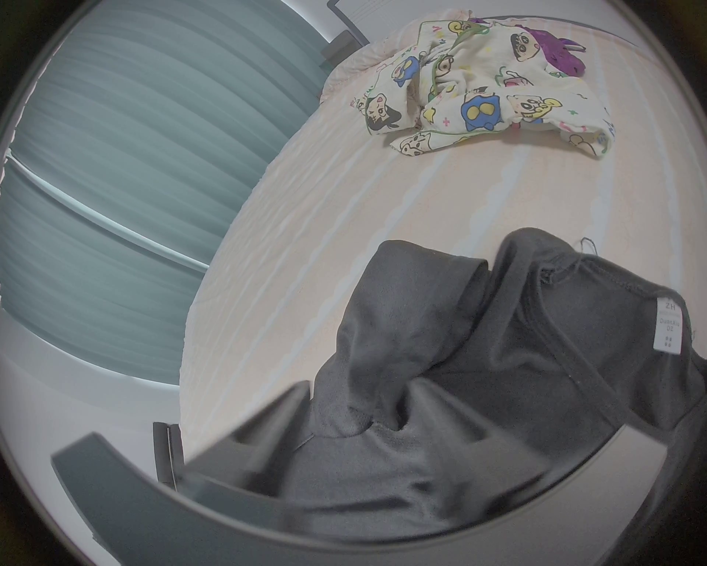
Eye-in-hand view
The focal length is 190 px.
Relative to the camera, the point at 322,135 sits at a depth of 45.2 cm.
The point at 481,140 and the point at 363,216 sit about 15.2 cm from each other.
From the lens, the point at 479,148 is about 14.0 cm away.
